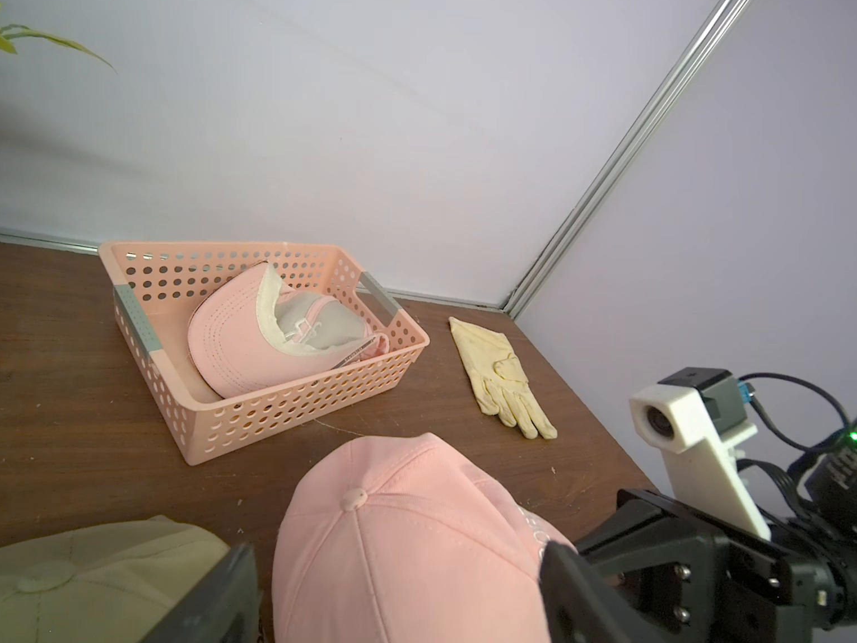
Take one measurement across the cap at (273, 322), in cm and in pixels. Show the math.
True size ≈ 17.6 cm
Endpoints: (188, 347), (339, 303)
Apparent size = √((339 - 188)² + (347 - 303)²) = 157 px
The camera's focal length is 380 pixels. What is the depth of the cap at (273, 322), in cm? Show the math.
Depth = focal length × true size / apparent size = 380 × 17.6 / 157 = 42.6 cm
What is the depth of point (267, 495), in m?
0.33
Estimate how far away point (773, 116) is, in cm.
55.3
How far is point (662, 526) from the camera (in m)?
0.21
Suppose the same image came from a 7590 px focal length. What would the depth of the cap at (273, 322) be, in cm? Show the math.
Depth = focal length × true size / apparent size = 7590 × 17.6 / 157 = 850.9 cm
